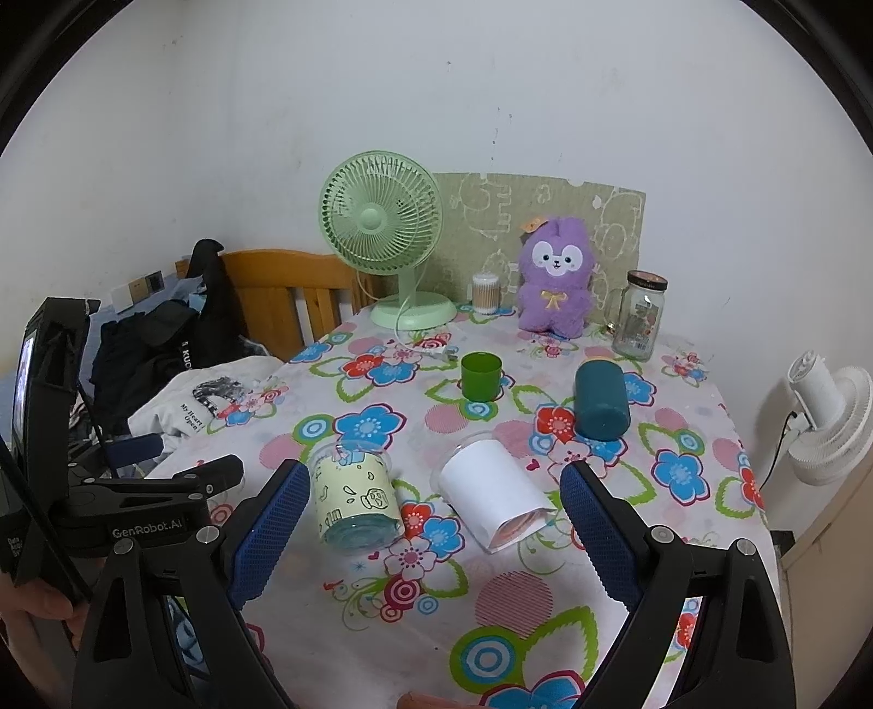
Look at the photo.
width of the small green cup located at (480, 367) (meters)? I'd say 0.049 meters.
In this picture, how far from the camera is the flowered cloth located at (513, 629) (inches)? Roughly 7.3 inches.
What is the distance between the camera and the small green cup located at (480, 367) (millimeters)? I'd estimate 439 millimeters.
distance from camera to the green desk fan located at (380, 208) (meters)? 0.471 meters from the camera.
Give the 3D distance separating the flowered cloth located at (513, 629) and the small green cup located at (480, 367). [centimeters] 31.7 centimeters
